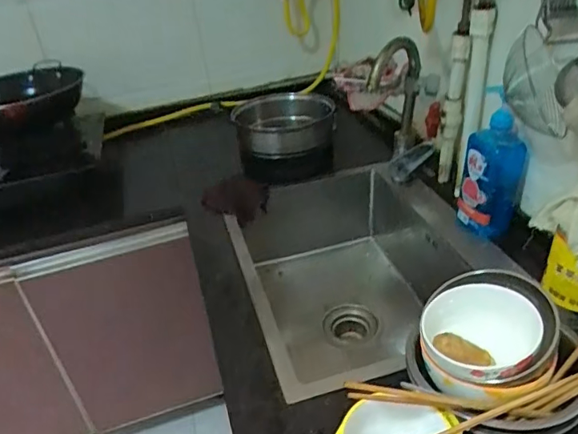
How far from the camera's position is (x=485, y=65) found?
0.88m

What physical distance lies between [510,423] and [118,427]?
128.2 cm

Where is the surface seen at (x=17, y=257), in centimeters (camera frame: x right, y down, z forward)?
(-60.8, 9.0, 113.6)

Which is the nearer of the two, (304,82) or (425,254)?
(425,254)

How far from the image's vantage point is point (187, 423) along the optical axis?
1.54 metres

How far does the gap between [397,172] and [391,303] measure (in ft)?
1.01

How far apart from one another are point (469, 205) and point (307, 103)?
50.2cm

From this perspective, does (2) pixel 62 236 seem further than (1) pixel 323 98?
No

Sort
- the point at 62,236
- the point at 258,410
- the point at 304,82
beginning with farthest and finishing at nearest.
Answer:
the point at 304,82 > the point at 62,236 > the point at 258,410

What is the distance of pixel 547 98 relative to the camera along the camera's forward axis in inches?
29.67

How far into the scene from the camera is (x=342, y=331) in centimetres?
106.4

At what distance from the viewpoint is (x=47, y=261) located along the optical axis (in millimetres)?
1170

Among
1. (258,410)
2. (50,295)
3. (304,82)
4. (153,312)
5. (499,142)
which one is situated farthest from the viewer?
(304,82)

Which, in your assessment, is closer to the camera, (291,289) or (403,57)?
(403,57)

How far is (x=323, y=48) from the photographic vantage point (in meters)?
1.52

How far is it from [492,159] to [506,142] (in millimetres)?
35

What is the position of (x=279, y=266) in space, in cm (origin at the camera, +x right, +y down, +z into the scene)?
(-2.2, 11.6, 120.0)

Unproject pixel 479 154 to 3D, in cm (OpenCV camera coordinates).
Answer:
(32.4, -10.5, 86.2)

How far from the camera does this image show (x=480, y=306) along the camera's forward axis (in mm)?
624

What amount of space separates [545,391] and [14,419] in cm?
139.3

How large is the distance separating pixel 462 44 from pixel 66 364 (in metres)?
1.25

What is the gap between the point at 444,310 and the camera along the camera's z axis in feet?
2.08

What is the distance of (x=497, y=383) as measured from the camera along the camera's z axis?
54.4 centimetres
